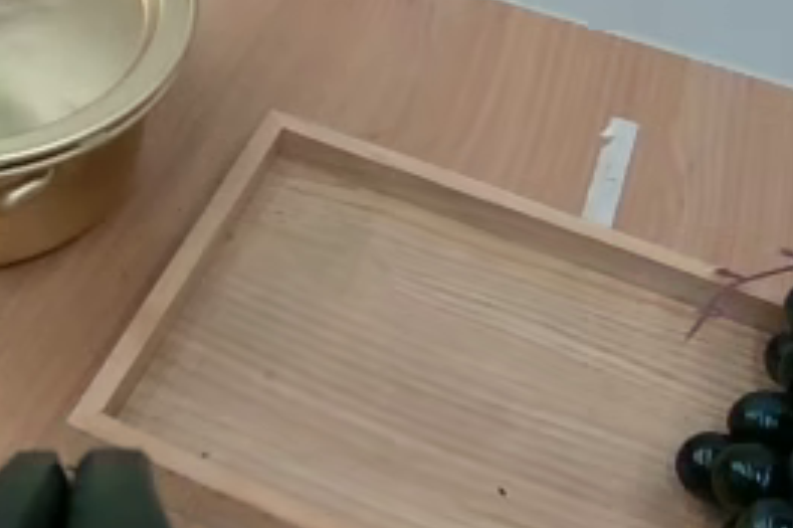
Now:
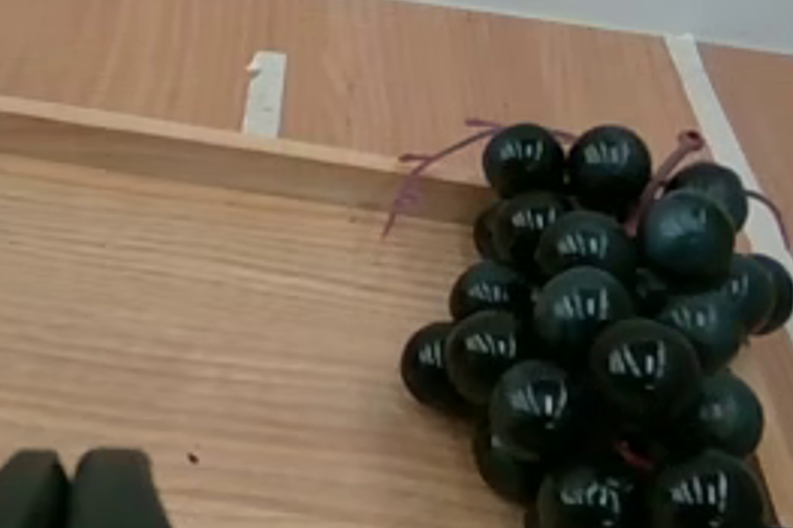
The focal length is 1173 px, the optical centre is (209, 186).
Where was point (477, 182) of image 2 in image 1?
[780, 308]
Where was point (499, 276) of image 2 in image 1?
[773, 407]
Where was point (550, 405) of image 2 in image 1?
out of view
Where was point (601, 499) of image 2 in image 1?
out of view
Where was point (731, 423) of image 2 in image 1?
out of view
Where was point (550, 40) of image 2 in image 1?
out of view
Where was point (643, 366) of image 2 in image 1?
out of view
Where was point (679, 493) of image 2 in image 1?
out of view
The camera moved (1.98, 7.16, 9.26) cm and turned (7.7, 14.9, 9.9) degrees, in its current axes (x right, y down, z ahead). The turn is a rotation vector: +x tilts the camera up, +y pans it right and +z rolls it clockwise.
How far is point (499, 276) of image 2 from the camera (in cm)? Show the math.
Same point in image 1: (773, 407)
Lens distortion: small
Corrected for the turn = (773, 407) rotated by (-7.7, -14.9, -9.9) degrees = (483, 478)
Disparity in y = 478 - 276 = 202 px
Pixels from centre = 478 - 186 = 292 px
Depth = (focal length × move down - pixels from centre × move ahead) / disparity = (1173 × 7.16 - 292 × 9.26) / 202 = (8398.68 - 2703.92) / 202 = 5694.76 / 202 = 28.2 cm
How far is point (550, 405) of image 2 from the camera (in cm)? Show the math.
Same point in image 1: out of view, so can't triangulate
Depth by eye ≈ 23.2 cm
